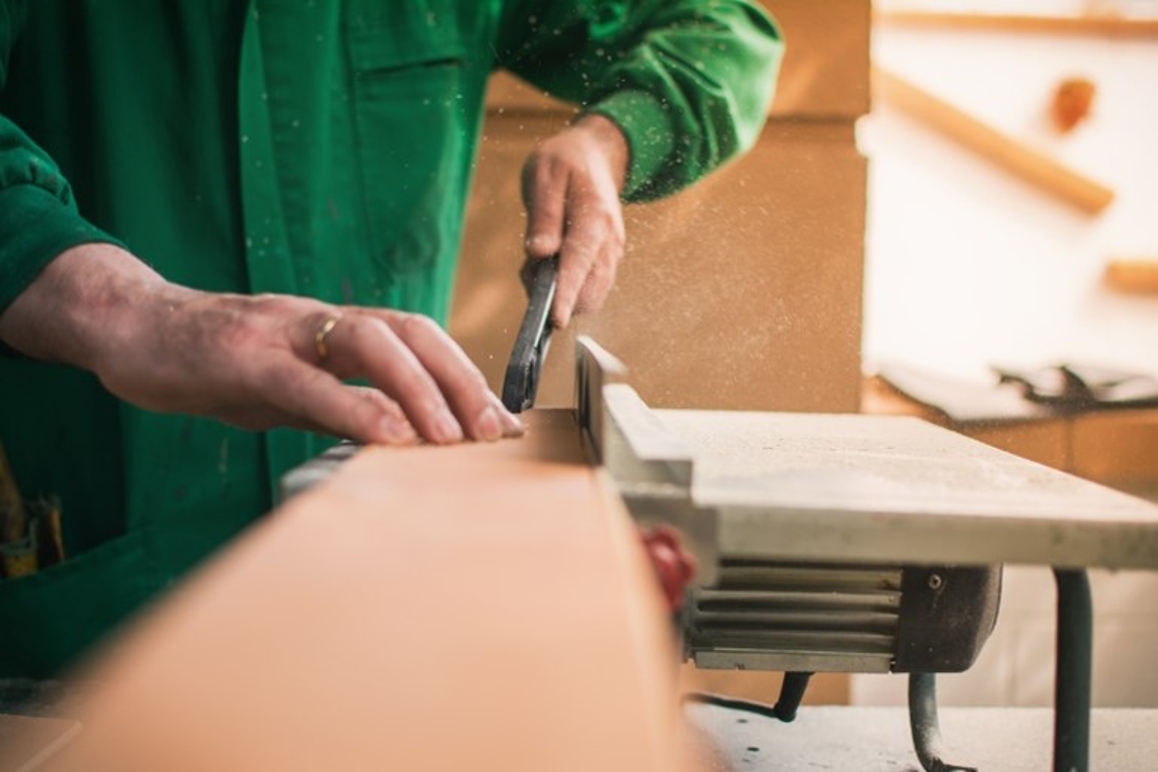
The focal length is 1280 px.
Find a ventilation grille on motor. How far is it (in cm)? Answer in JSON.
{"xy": [796, 617], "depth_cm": 90.1}
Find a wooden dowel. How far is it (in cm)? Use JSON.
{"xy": [994, 142], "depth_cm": 176.5}
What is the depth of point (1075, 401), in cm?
149.1
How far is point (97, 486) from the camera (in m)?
1.235
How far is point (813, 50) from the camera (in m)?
1.479
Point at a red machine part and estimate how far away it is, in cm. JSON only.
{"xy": [668, 561], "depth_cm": 67.3}
